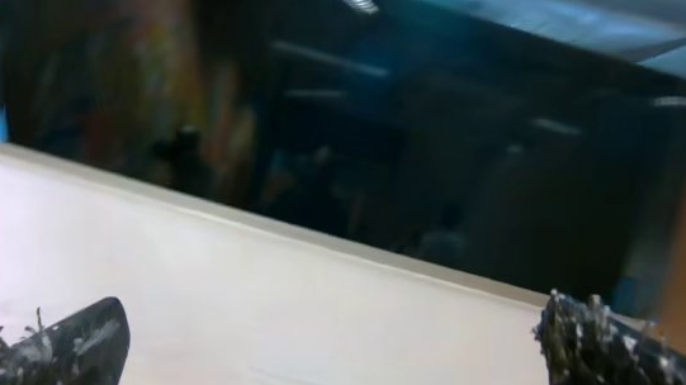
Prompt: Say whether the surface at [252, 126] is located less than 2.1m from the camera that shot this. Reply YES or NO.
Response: YES

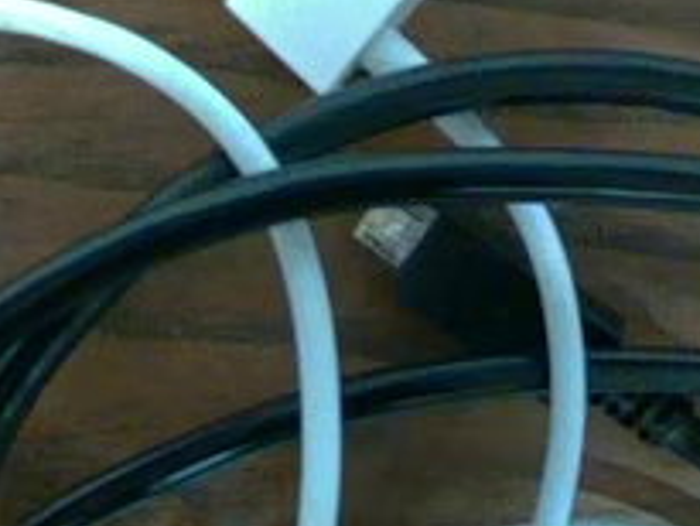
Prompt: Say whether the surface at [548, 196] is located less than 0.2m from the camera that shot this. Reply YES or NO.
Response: YES

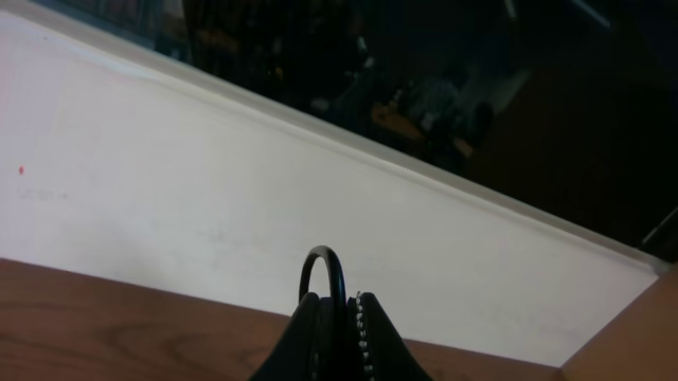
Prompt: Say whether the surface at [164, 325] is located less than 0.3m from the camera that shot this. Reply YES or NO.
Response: NO

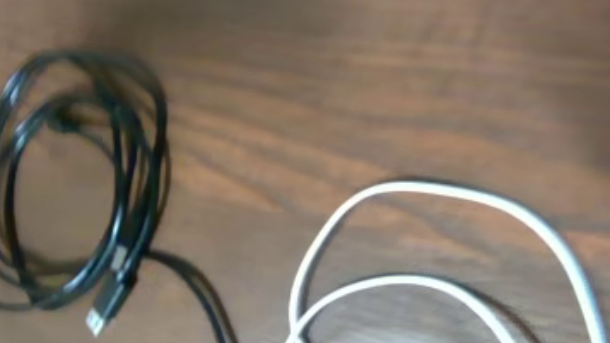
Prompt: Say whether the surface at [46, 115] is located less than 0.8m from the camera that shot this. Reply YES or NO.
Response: YES

